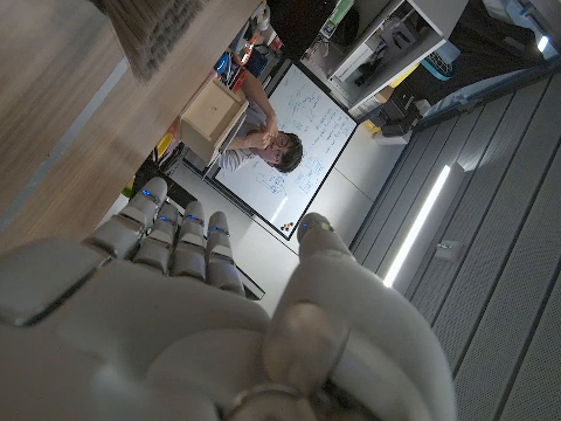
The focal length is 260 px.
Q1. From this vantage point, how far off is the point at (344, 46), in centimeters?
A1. approx. 226.9 cm

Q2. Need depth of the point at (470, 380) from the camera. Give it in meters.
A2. approx. 1.302 m

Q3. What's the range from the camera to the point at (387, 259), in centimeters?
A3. approx. 213.6 cm

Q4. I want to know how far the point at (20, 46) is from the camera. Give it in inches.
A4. approx. 5.4 in

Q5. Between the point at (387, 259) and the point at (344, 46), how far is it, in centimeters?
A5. approx. 163.1 cm

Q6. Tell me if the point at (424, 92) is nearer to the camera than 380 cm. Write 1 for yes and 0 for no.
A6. 1

